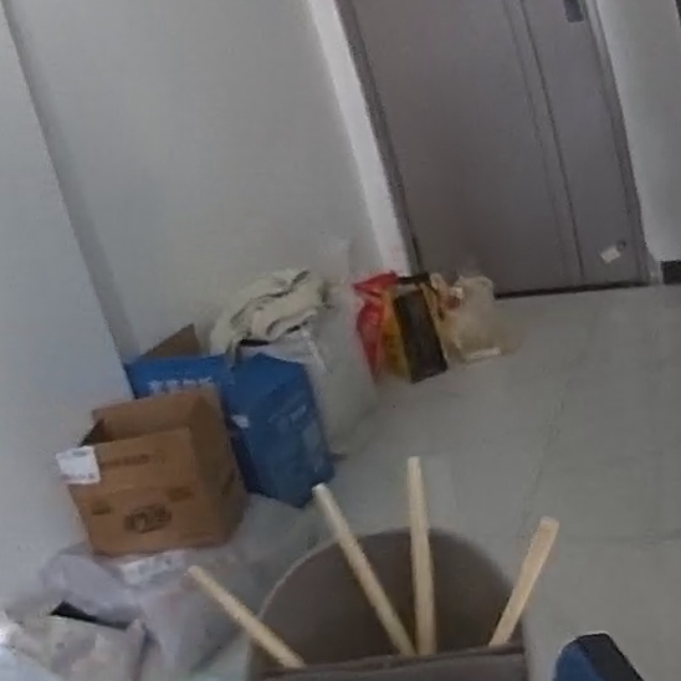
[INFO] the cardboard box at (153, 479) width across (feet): 1
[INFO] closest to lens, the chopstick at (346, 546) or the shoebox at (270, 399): chopstick
